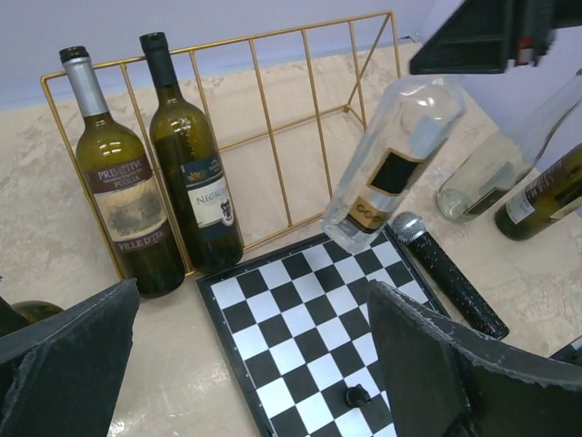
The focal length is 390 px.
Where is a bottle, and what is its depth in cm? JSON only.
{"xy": [501, 161], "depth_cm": 56.6}
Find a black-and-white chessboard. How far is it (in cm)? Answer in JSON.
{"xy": [287, 299], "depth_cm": 53.3}
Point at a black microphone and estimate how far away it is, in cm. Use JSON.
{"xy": [407, 225], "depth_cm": 60.7}
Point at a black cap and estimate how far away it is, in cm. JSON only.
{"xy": [75, 52], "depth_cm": 39.4}
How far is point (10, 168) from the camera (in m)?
0.578
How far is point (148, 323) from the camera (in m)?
0.502
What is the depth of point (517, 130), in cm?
54.2
